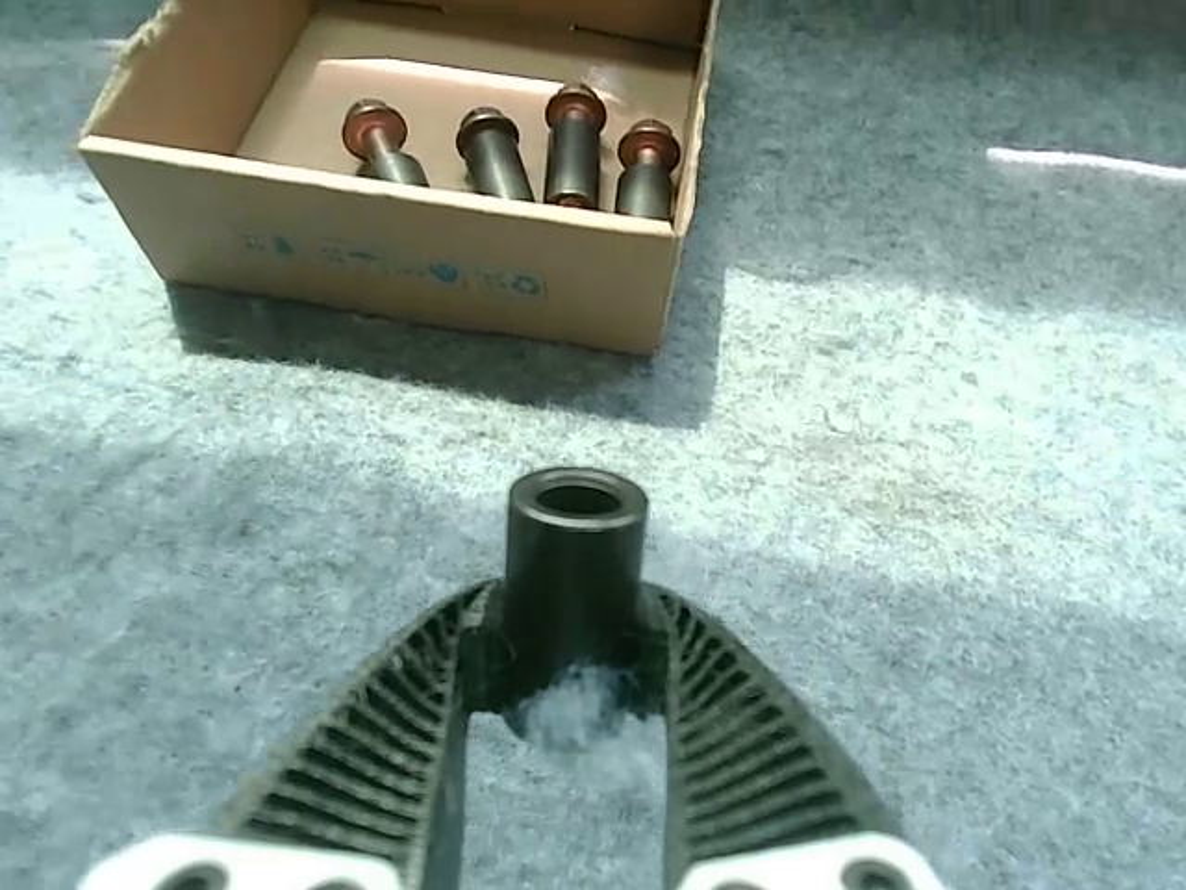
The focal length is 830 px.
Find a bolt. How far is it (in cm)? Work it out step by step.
Position in the image: (373, 128)
Opposite edges: (356, 156), (405, 138)
Size in pixels = √((405 - 356)² + (156 - 138)²) = 52 px
Actual size ≈ 1.7 cm
Depth = focal length × actual size / size in pixels = 830 × 1.7 / 52 = 27.1 cm
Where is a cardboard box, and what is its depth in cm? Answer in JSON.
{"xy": [212, 138], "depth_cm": 26.9}
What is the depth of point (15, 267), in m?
0.25
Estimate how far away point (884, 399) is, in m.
0.25
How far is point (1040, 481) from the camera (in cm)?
23.5
